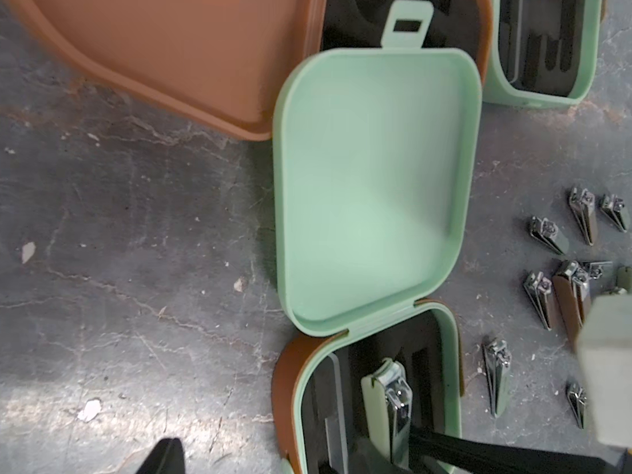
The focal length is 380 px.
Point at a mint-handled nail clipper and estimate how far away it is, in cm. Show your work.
Location: (392, 399)
Opposite edges: (366, 417), (411, 410)
Size in pixels = sqrt((411 - 366)**2 + (417 - 410)**2) = 46 px
Real size ~ 2.1 cm
Distance from the camera = focal length * real size / size in pixels = 380 * 2.1 / 46 = 17.3 cm
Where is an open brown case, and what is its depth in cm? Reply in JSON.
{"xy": [159, 13], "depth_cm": 11.4}
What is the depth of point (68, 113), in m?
0.129
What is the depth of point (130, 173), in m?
0.141
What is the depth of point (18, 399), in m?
0.132
